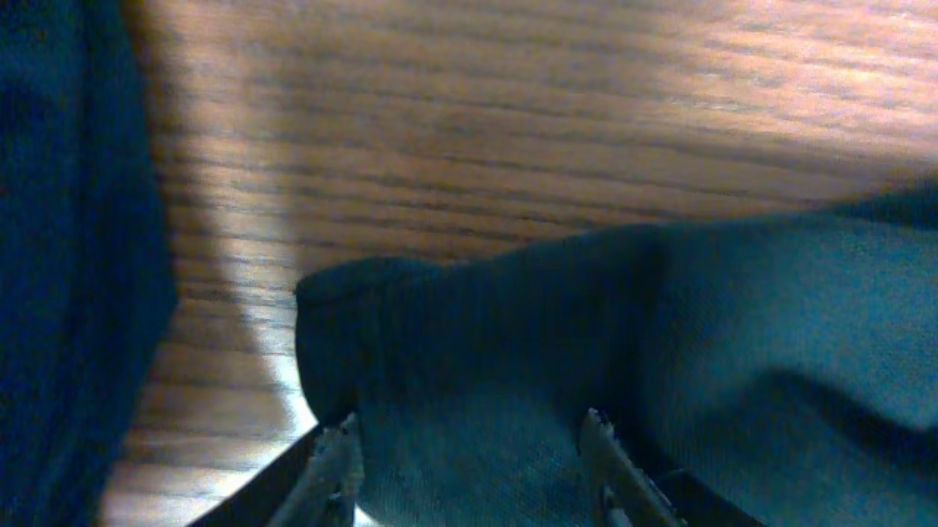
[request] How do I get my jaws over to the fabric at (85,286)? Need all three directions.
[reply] 7.0 centimeters left, then 3.1 centimeters up, then 0.5 centimeters forward
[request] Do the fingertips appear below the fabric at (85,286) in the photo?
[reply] yes
